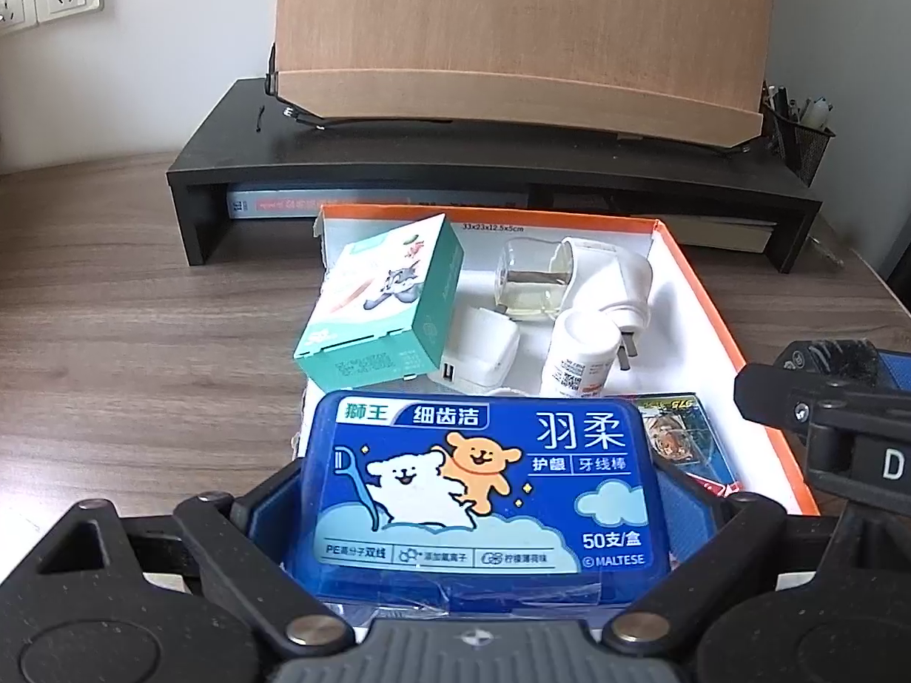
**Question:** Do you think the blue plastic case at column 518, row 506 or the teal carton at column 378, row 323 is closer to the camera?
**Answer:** The blue plastic case.

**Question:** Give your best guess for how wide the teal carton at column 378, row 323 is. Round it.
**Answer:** About 8 centimeters.

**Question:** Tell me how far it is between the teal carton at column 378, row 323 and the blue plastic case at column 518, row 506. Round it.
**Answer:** About 15 centimeters.

